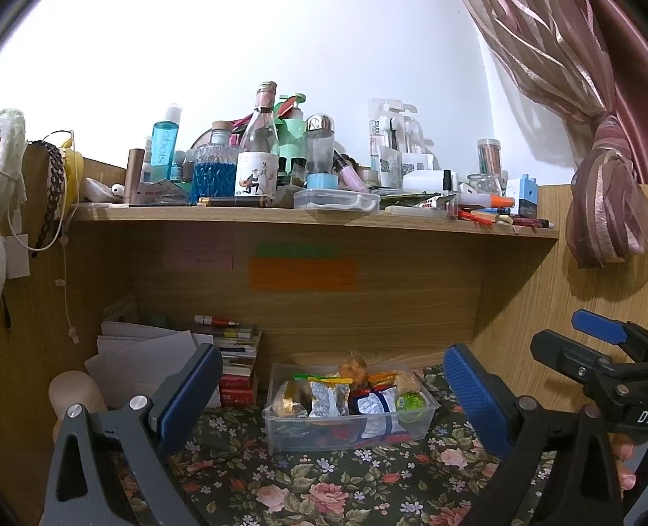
What depth would a depth sensor at the camera report for the blue-and-white pouch at (373,402)?
14.5 in.
Estimate how far from the lens the silver packet at (329,395) is.
13.4 in.
Let me know the depth of the surface at (455,140).
20.4 in.
The orange bag at (353,371) vs the surface at (231,431), which is nearer the lens?
The surface at (231,431).
Compared with the green-lidded cup at (410,400), is the surface at (406,470) closer to the camera?
Yes.
distance camera the surface at (259,398)
17.6 in.
Can you estimate how far the surface at (231,431) is from the silver packet at (329,395)?
6.5 in.
How much distance lies between the green-lidded cup at (410,400) and the orange bag at (353,371), point to point?
4.1 in.
